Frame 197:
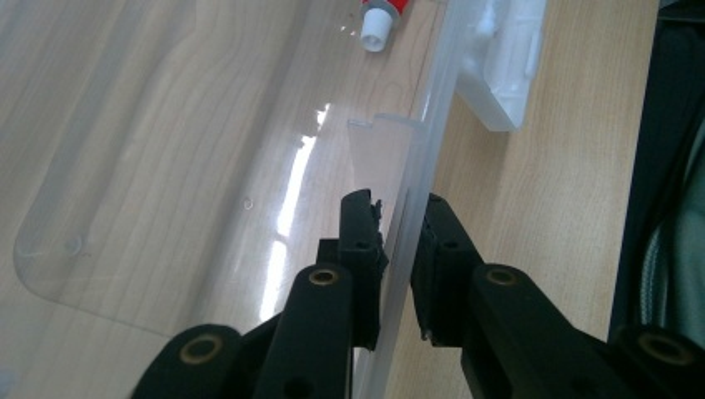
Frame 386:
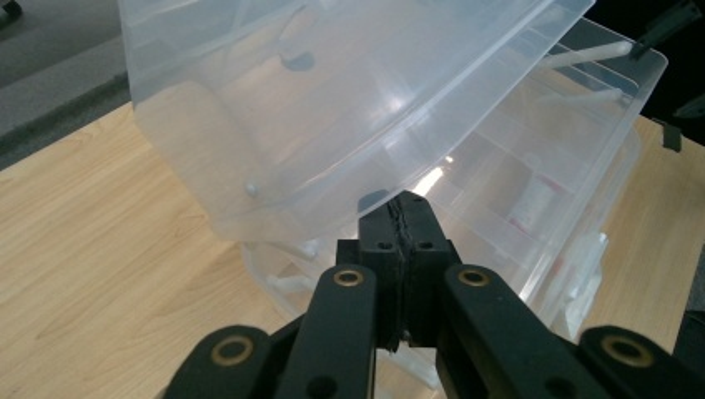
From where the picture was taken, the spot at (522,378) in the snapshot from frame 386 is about 49 mm away.
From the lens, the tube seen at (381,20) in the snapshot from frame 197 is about 189 mm away.
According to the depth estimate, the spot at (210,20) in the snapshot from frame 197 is 208 mm from the camera.
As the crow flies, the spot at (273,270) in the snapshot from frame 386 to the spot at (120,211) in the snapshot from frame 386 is 165 mm.
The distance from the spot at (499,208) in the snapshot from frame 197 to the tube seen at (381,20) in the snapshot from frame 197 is 116 mm.
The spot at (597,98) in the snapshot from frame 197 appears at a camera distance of 195 mm.
